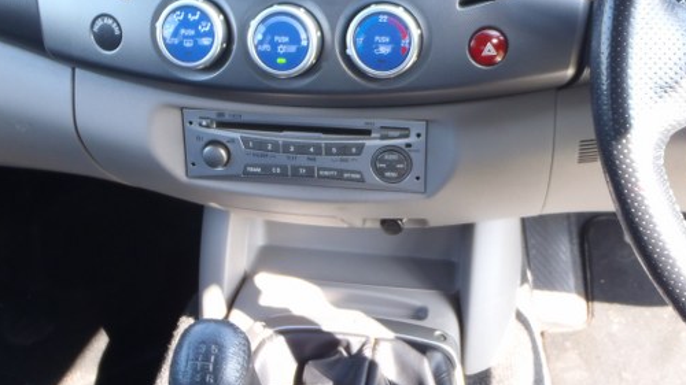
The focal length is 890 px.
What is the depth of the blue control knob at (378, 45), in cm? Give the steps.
Edges: (345, 40), (421, 40)
Actual span: about 5.1 cm
Span in the image = 421 - 345 = 76 px
Depth = focal length * actual span / span in the image = 890 * 5.1 / 76 = 59.7 cm
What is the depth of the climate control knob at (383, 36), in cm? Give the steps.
Edges: (345, 40), (421, 40)
Actual span: about 5.1 cm
Span in the image = 421 - 345 = 76 px
Depth = focal length * actual span / span in the image = 890 * 5.1 / 76 = 59.7 cm
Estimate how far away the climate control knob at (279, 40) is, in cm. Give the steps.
Edges: (246, 40), (321, 40)
Actual span: about 5.1 cm
Span in the image = 321 - 246 = 75 px
Depth = focal length * actual span / span in the image = 890 * 5.1 / 75 = 60.5 cm
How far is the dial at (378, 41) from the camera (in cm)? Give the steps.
Edges: (345, 41), (421, 41)
Actual span: about 5.1 cm
Span in the image = 421 - 345 = 76 px
Depth = focal length * actual span / span in the image = 890 * 5.1 / 76 = 59.7 cm
